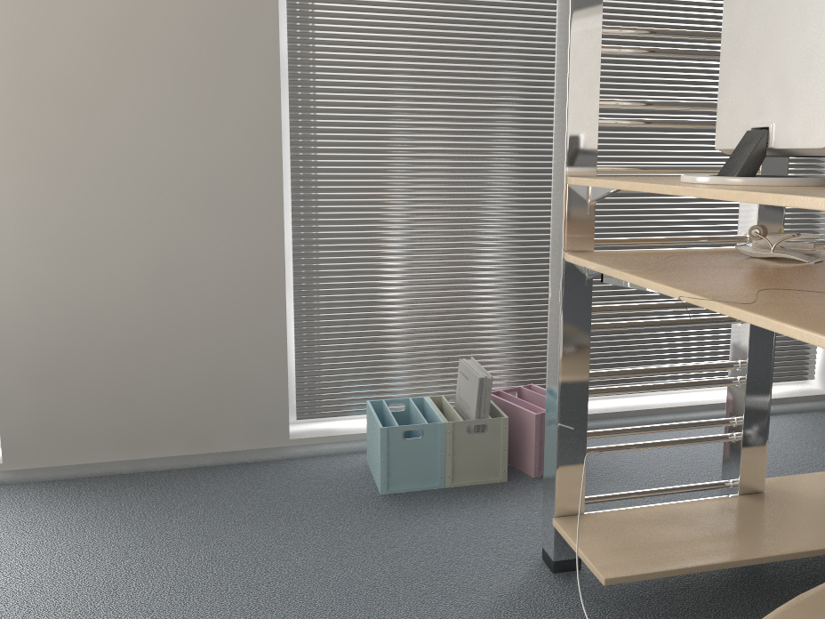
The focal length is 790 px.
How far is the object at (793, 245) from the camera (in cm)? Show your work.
Endpoints: (748, 244), (819, 249)
Real size ≈ 15.0 cm
Size in pixels = √((819 - 748)² + (249 - 244)²) = 71 px
Distance = focal length · real size / size in pixels = 790 · 15.0 / 71 = 166.9 cm
